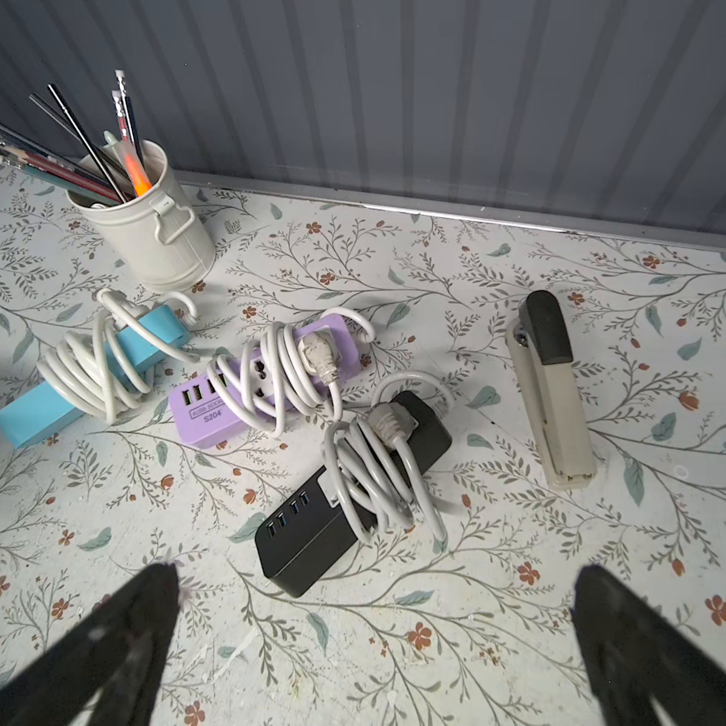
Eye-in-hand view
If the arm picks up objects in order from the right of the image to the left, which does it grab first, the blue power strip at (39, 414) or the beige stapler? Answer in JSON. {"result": "the beige stapler"}
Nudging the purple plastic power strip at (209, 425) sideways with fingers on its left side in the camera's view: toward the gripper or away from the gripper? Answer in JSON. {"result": "toward the gripper"}
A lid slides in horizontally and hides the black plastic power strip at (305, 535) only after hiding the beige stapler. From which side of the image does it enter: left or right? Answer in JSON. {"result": "right"}
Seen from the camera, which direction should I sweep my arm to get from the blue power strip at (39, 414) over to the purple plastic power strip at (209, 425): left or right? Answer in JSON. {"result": "right"}
